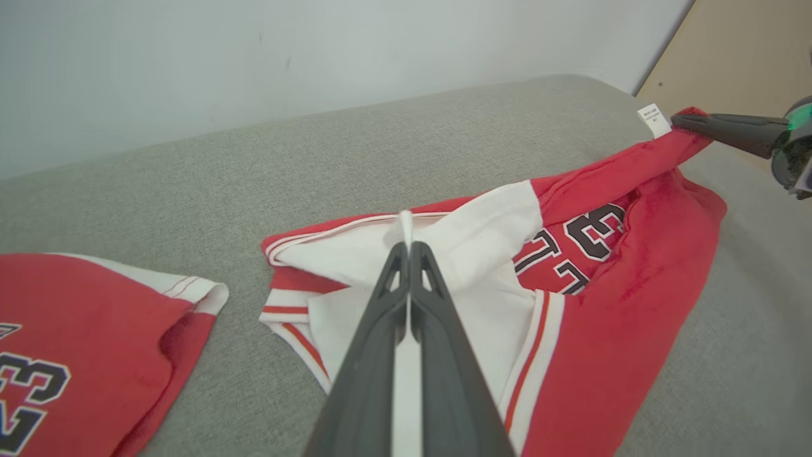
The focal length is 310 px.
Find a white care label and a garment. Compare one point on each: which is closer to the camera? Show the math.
White care label: pixel (655, 124), depth ≈ 28.1 cm
Garment: pixel (108, 321), depth ≈ 13.9 cm
Comparison: 13.9 < 28.1
Closer: garment
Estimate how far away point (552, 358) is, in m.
0.169
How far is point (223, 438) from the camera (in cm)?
13.0
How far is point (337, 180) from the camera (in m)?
0.253
